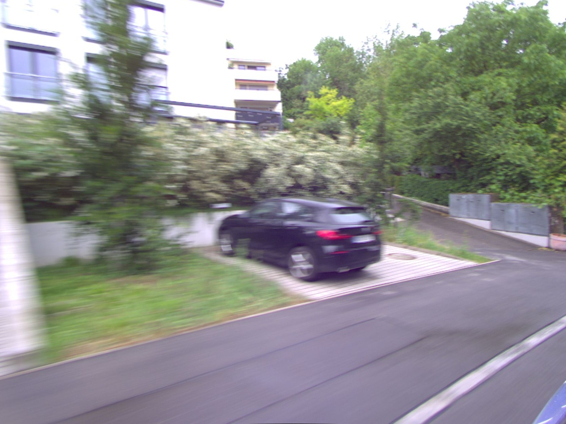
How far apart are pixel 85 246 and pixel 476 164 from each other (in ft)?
50.5

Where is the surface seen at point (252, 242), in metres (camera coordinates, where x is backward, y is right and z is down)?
(-8.90, -0.76, 0.73)

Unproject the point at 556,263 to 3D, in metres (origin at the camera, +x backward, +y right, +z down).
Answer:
(-8.60, 6.88, 1.24)

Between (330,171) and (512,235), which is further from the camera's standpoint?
(512,235)

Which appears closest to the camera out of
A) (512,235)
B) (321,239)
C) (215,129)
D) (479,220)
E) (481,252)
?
(321,239)

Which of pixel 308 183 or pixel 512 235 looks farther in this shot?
pixel 512 235

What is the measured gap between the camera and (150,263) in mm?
6953

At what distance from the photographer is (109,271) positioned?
6668 mm

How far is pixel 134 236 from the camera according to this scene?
22.9 feet

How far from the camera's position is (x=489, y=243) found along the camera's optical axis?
37.9 feet

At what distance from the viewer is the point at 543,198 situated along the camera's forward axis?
12018 mm

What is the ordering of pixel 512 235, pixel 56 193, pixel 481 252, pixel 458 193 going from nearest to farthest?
pixel 56 193 → pixel 481 252 → pixel 512 235 → pixel 458 193

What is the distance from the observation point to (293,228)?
655cm

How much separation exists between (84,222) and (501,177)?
577 inches

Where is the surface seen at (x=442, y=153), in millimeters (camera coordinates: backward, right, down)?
(-17506, 8069, -2867)

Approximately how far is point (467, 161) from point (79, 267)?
52.6ft

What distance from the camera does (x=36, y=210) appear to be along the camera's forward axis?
774cm

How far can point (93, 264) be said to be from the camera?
6.69 meters

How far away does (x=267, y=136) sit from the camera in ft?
38.1

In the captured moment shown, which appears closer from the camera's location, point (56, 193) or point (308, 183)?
point (56, 193)

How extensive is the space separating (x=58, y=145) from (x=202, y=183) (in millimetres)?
3299

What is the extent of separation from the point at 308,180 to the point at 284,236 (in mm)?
5010

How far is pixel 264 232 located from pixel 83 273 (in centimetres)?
351
